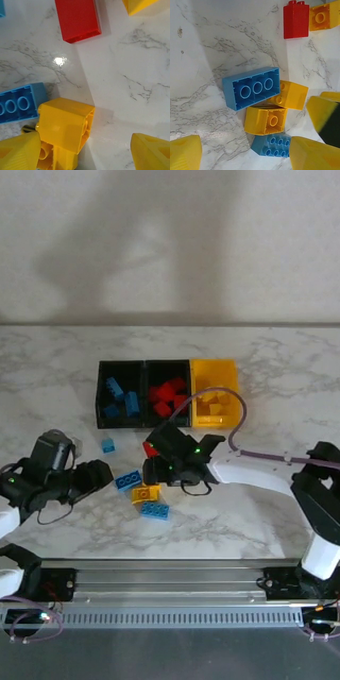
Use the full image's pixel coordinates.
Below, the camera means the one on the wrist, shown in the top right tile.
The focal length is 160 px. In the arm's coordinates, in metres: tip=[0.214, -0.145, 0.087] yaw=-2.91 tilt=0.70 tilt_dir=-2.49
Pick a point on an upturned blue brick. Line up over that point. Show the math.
Upturned blue brick: at (252, 87)
Where the gripper would land: (198, 109)
Offset right in the image: about 0.049 m
Offset up in the image: about 0.020 m
Image right, in the arm's axes = (cos(yaw), sin(yaw)) = (cos(-2.91), sin(-2.91)) = (-0.973, -0.230)
Image up, in the arm's axes = (-sin(yaw), cos(yaw)) = (0.230, -0.973)
Move = offset right * image right + offset up * image up = 0.049 * (-0.973, -0.230) + 0.020 * (0.230, -0.973) = (-0.043, -0.031) m
New position = tip + move = (0.214, -0.145) + (-0.043, -0.031) = (0.171, -0.176) m
Distance to move = sqrt((-0.043)^2 + (-0.031)^2) = 0.053 m
Lined up before the move (within 0.02 m)? 0.053 >= 0.02, so no
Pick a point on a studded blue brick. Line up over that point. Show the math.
Studded blue brick: at (272, 145)
Where the gripper would land: (198, 109)
Offset right in the image: about 0.088 m
Offset up in the image: about -0.064 m
Image right, in the arm's axes = (cos(yaw), sin(yaw)) = (cos(-2.91), sin(-2.91)) = (-0.973, -0.230)
Image up, in the arm's axes = (-sin(yaw), cos(yaw)) = (0.230, -0.973)
Move = offset right * image right + offset up * image up = 0.088 * (-0.973, -0.230) + (-0.064) * (0.230, -0.973) = (-0.100, 0.042) m
New position = tip + move = (0.214, -0.145) + (-0.100, 0.042) = (0.114, -0.103) m
Distance to move = sqrt((-0.100)^2 + 0.042^2) = 0.108 m
Lined up before the move (within 0.02 m)? 0.108 >= 0.02, so no
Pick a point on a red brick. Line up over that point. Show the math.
Red brick: at (295, 20)
Where the gripper would land: (198, 109)
Offset right in the image: about 0.120 m
Offset up in the image: about 0.094 m
Image right, in the arm's axes = (cos(yaw), sin(yaw)) = (cos(-2.91), sin(-2.91)) = (-0.973, -0.230)
Image up, in the arm's axes = (-sin(yaw), cos(yaw)) = (0.230, -0.973)
Move = offset right * image right + offset up * image up = 0.120 * (-0.973, -0.230) + 0.094 * (0.230, -0.973) = (-0.095, -0.119) m
New position = tip + move = (0.214, -0.145) + (-0.095, -0.119) = (0.119, -0.264) m
Distance to move = sqrt((-0.095)^2 + (-0.119)^2) = 0.152 m
Lined up before the move (within 0.02 m)? 0.152 >= 0.02, so no
